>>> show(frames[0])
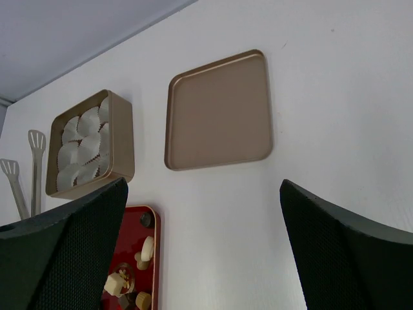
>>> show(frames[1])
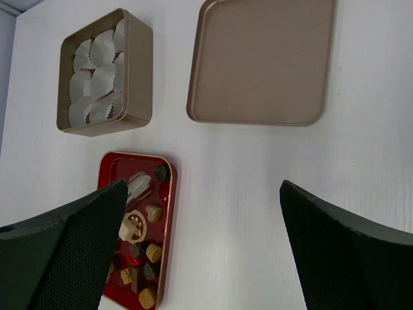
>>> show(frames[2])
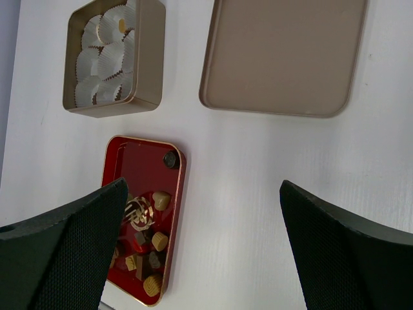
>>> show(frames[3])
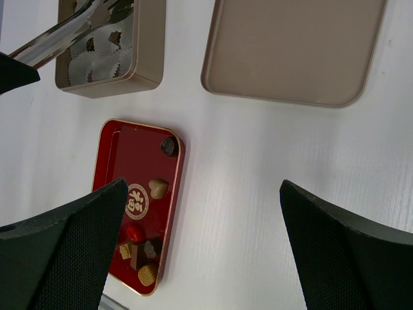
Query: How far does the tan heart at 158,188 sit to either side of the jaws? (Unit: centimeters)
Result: 6.6 cm to the left.
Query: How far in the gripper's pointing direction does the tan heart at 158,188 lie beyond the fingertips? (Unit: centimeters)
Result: Approximately 10.9 cm.
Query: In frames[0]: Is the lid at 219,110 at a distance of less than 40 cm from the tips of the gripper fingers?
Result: Yep.
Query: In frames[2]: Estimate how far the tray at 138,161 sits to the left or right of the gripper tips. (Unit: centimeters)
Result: 11.2 cm to the left.
